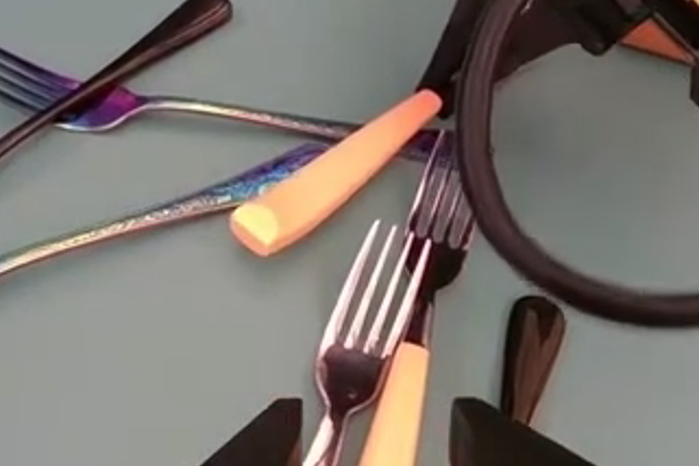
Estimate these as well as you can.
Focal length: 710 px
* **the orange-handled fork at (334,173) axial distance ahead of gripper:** 145 millimetres
